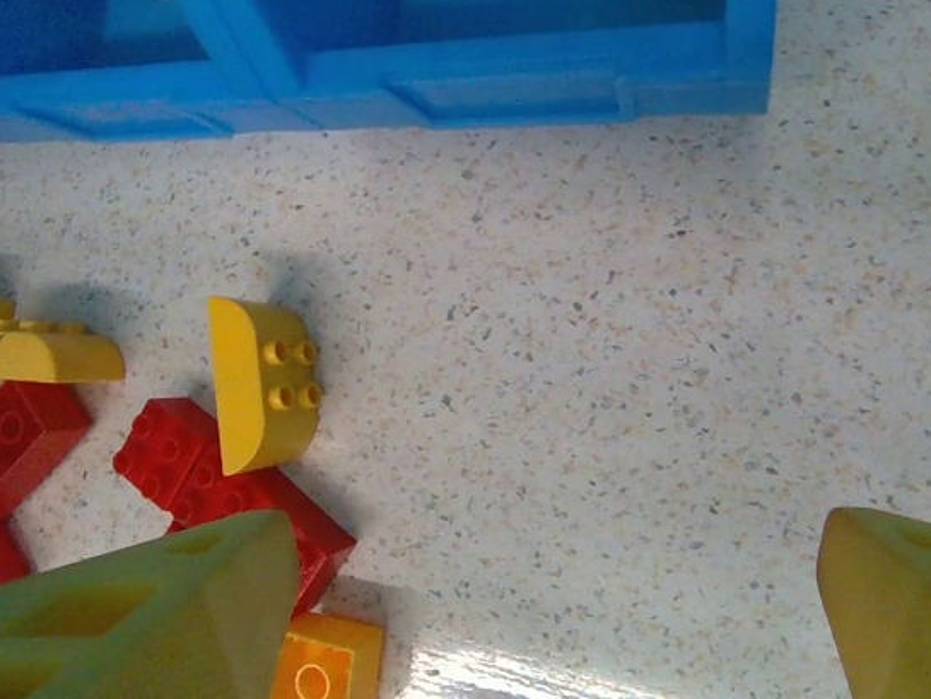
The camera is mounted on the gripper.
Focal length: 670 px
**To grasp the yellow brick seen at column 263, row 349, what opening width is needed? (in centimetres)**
Roughly 3.4 cm.

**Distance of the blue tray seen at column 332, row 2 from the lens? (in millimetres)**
Roughly 219 mm.

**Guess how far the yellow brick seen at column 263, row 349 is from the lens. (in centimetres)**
Roughly 23.4 cm.

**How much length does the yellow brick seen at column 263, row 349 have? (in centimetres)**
Roughly 5.8 cm.

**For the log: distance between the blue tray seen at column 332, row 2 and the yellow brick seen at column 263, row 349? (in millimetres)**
Roughly 120 mm.

